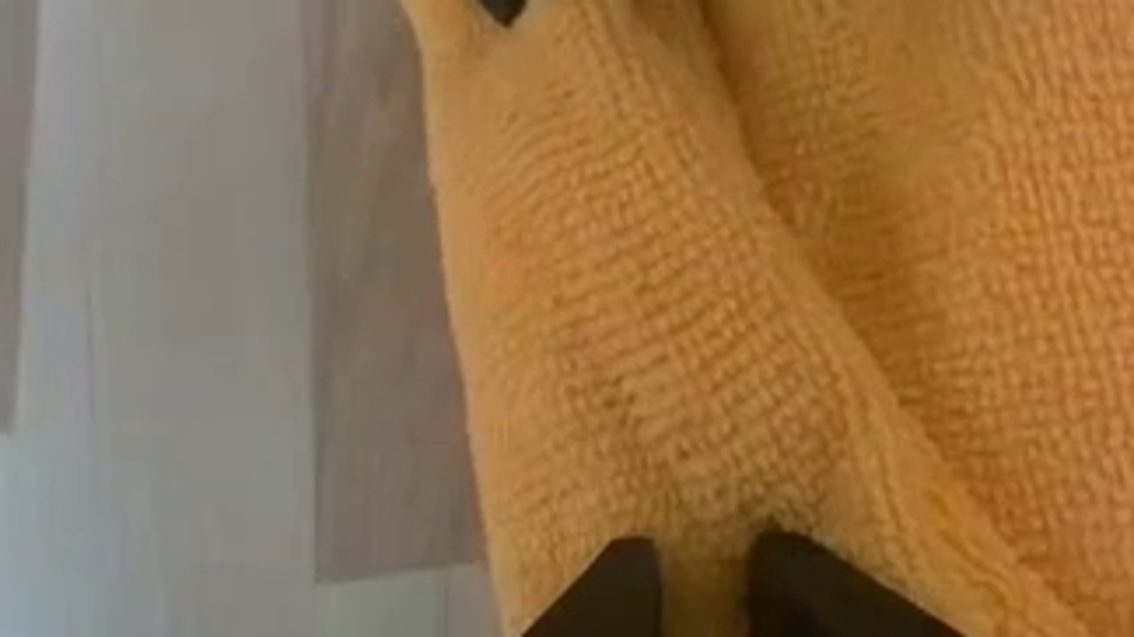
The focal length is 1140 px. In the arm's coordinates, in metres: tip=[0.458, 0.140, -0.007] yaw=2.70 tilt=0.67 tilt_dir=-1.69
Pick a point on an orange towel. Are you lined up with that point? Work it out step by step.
Orange towel: at (1072, 218)
Spot straight below the gripper: (706, 576)
Offset right in the image ≈ 0.037 m
Offset up in the image ≈ 0.036 m
Image right, in the arm's axes = (cos(yaw), sin(yaw)) = (cos(2.70), sin(2.70)) = (-0.904, 0.427)
Image up, in the arm's axes = (-sin(yaw), cos(yaw)) = (-0.427, -0.904)
Move = offset right · image right + offset up · image up = 0.037 · (-0.904, 0.427) + 0.036 · (-0.427, -0.904) = (-0.049, -0.017) m
New position = tip + move = (0.458, 0.140) + (-0.049, -0.017) = (0.409, 0.123) m
Distance to move = √((-0.049)² + (-0.017)²) = 0.052 m
Lined up (within 0.02 m)? 0.052 ≥ 0.02, so no
